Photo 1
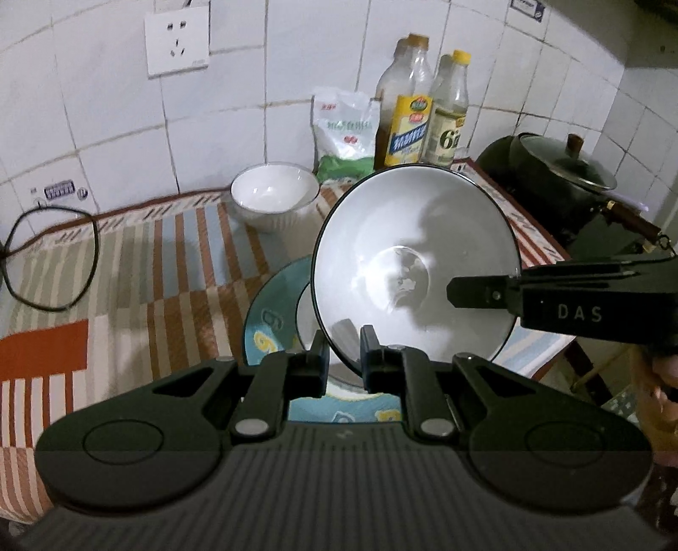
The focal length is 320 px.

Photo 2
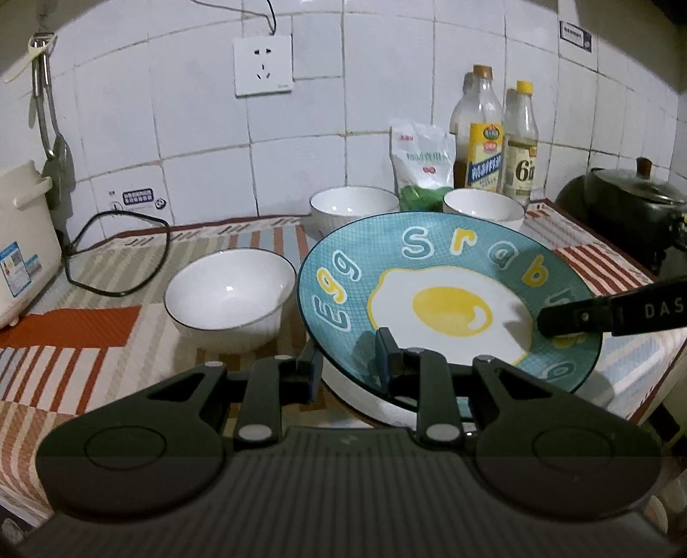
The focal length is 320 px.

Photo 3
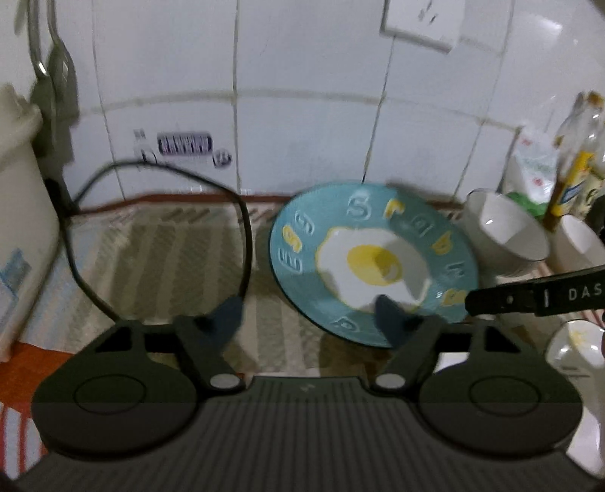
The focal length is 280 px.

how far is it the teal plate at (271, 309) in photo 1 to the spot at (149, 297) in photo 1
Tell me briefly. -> About 17.0 cm apart.
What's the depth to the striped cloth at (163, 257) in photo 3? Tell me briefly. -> 24.5 cm.
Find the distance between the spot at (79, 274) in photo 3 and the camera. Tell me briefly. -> The depth is 21.7 cm.
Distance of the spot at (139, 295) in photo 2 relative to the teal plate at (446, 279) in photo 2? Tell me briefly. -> About 34.9 cm.
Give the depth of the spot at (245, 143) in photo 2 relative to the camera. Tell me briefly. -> Looks like 45.4 cm.
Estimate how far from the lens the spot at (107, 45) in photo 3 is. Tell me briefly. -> 17.8 cm from the camera.
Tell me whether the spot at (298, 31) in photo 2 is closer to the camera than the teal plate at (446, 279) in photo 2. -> No.
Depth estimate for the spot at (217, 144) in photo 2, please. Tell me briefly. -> About 44.4 cm.
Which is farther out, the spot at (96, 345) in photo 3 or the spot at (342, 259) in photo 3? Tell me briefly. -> The spot at (342, 259) in photo 3, it's more distant.
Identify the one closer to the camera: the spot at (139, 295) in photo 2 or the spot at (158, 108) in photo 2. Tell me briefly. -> The spot at (139, 295) in photo 2 is nearer the lens.
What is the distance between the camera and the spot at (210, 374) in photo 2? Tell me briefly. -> It's about 8.5 cm away.
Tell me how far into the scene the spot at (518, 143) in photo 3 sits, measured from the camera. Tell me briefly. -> It's about 30.6 cm away.
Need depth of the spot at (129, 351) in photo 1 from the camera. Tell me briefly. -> The camera is 27.7 cm from the spot at (129, 351) in photo 1.
